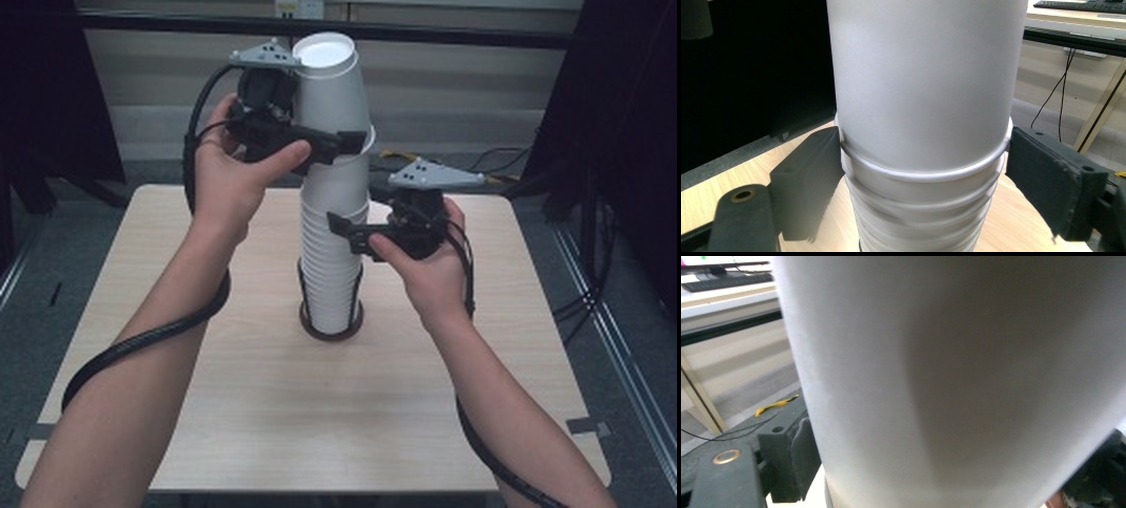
Between the keyboard at x=727, y=279 and the surface at x=751, y=413, the object deeper in the scene is the surface at x=751, y=413.
The distance from the camera to the surface at x=707, y=413 is 1.2 meters.
Along the camera's viewing axis, the surface at x=773, y=390 is 1.7 meters out.
The depth of the surface at x=717, y=308 is 1.0 meters.
The segment joining the surface at x=717, y=308 and the keyboard at x=727, y=279 has a length of 0.4 meters.
The camera is separated from the surface at x=755, y=410 by 1.5 meters.
The surface at x=784, y=381 is at a depth of 1.7 meters.
Measured in 3D, the distance from the surface at x=784, y=381 to the surface at x=751, y=413 is 0.4 meters.
